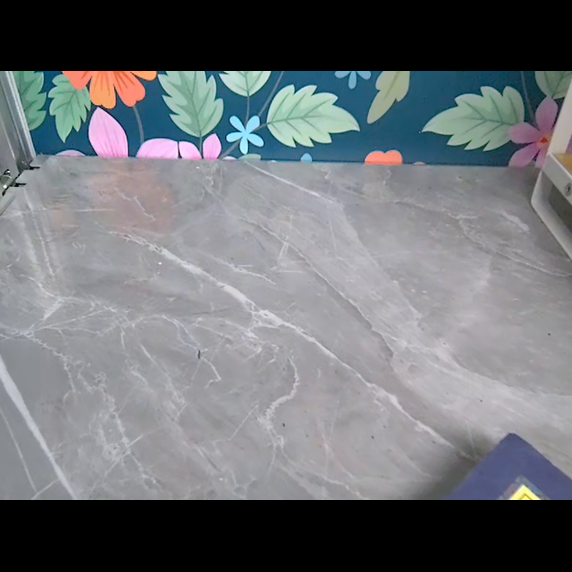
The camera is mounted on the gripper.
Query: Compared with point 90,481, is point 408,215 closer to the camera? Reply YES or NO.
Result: NO
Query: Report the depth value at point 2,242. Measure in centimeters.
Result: 32.5
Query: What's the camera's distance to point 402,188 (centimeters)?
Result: 38.8
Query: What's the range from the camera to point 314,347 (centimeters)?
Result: 25.9
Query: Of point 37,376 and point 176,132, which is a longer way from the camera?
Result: point 176,132
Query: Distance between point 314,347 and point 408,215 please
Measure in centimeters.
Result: 14.5
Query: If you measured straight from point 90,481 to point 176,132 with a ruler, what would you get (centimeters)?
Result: 32.7
